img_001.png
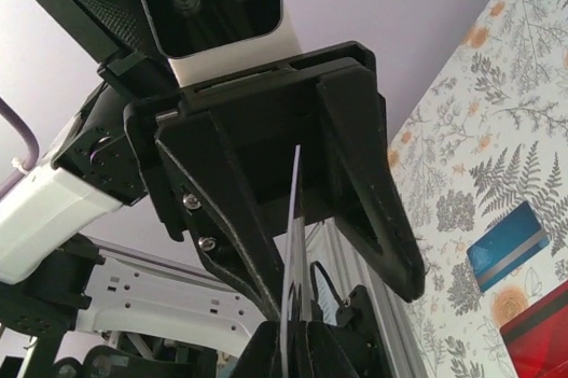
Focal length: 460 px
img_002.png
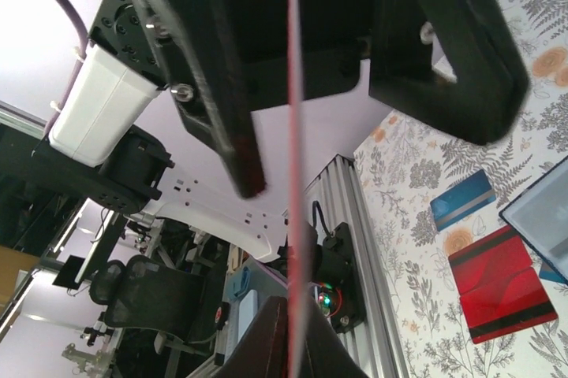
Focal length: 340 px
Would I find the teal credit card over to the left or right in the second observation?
Right.
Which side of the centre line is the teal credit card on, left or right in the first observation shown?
Right.
